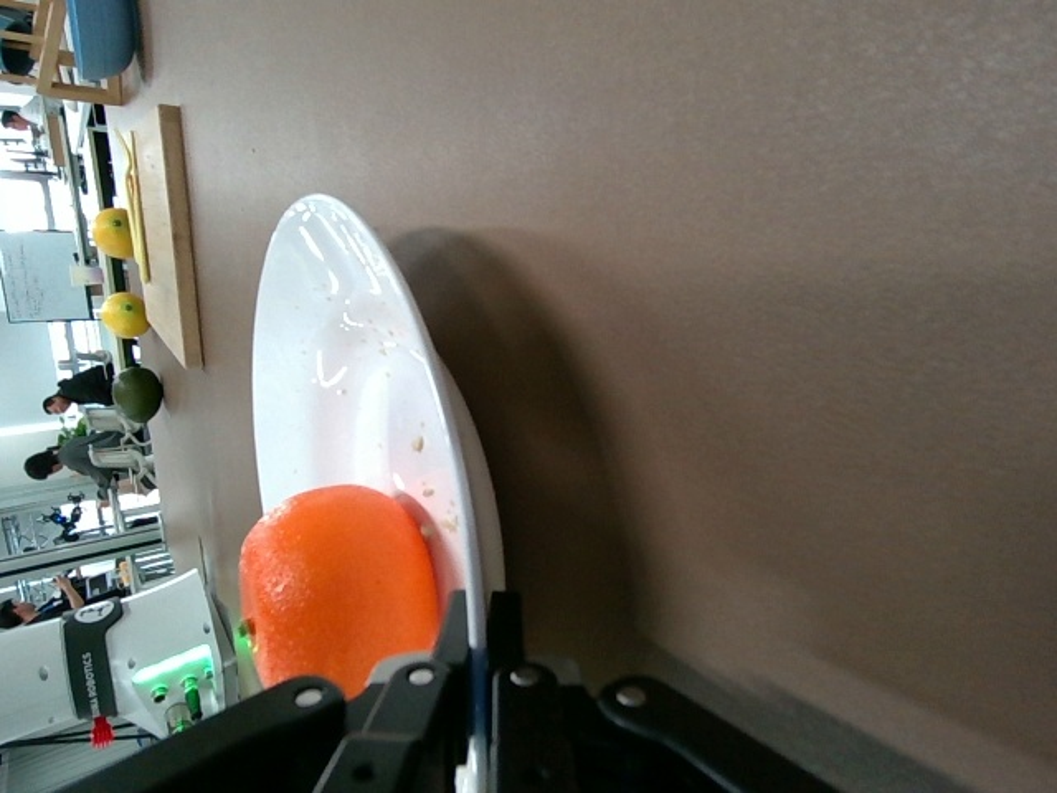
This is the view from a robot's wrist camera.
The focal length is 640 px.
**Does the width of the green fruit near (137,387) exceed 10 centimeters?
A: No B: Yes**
A

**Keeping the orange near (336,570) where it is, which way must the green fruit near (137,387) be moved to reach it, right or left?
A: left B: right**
B

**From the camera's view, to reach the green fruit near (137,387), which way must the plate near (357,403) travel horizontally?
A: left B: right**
A

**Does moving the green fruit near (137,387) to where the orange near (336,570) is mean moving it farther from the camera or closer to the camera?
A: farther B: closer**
B

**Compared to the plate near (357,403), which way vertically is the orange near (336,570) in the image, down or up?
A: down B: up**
A

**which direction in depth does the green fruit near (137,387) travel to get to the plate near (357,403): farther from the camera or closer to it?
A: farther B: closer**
B

